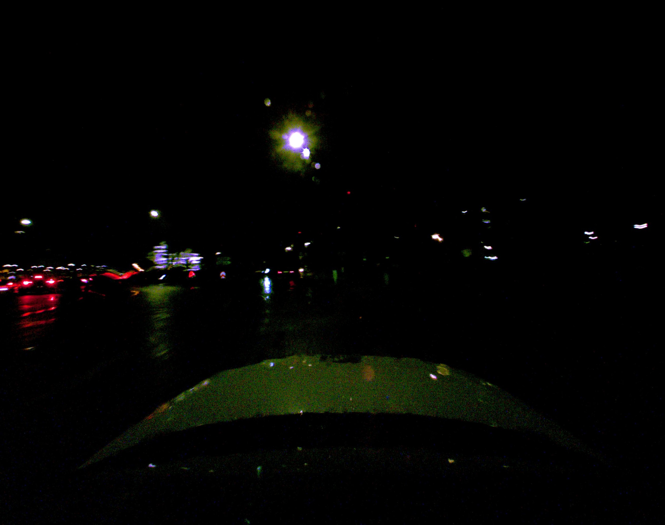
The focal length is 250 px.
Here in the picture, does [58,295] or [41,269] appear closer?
[58,295]

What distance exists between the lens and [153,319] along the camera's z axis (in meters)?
7.87

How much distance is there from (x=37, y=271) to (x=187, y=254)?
1128 inches

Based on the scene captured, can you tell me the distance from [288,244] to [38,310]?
18.8m

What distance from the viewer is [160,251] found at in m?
31.0

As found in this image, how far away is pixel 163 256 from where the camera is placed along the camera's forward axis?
31.2 m

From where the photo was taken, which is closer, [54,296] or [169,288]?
[54,296]

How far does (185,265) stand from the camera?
32396mm

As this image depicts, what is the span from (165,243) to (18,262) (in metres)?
27.9

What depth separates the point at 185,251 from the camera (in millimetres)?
32328

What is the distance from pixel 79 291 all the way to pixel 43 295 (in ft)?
6.96

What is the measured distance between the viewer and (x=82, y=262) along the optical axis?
43201mm

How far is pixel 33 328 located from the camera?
23.3 feet

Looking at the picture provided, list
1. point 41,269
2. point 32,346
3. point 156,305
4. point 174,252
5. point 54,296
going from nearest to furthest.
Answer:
point 32,346
point 156,305
point 54,296
point 174,252
point 41,269

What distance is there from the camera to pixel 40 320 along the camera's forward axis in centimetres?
841

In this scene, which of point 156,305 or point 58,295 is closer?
point 156,305

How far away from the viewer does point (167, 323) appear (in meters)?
6.99

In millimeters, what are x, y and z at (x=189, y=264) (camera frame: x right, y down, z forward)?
(-19335, 495, 32631)

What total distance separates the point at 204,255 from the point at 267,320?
2488 centimetres

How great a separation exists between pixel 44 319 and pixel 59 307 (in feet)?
14.0

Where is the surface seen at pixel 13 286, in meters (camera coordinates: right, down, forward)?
(-31.45, 2.41, 24.15)

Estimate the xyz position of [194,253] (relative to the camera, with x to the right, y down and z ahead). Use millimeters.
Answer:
(-18915, -933, 32871)

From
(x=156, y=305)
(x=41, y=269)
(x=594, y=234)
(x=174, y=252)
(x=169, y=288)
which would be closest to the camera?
(x=156, y=305)
